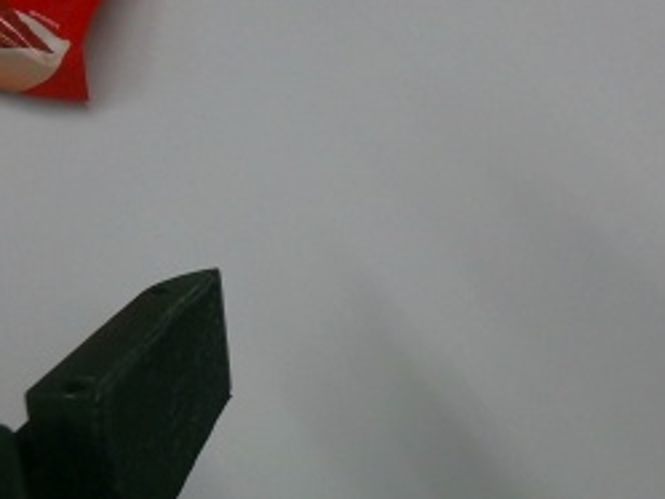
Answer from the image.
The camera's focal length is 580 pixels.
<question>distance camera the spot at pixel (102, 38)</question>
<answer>About 0.23 metres from the camera.</answer>
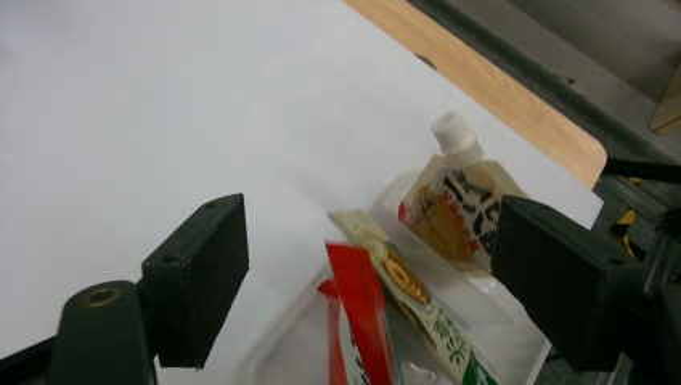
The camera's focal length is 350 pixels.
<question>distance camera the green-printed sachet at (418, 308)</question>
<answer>About 0.17 metres from the camera.</answer>
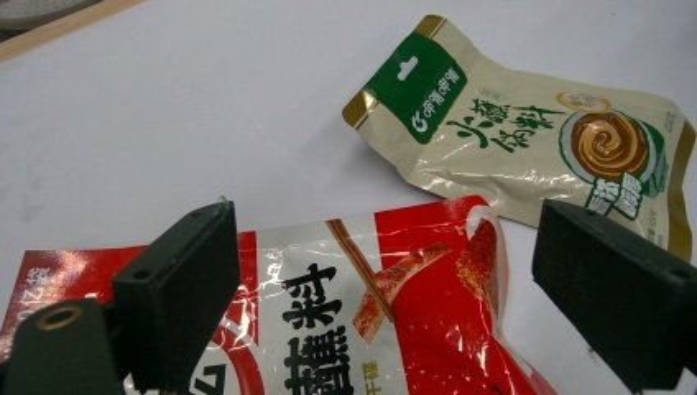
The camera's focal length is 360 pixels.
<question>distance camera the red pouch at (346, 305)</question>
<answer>About 0.15 metres from the camera.</answer>
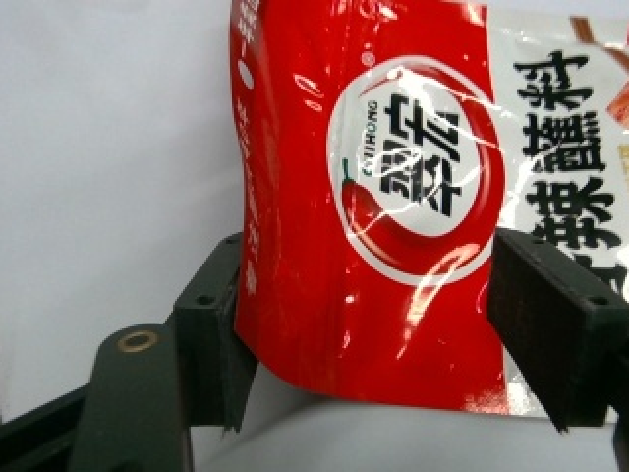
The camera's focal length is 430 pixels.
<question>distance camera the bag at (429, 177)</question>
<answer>About 0.14 metres from the camera.</answer>
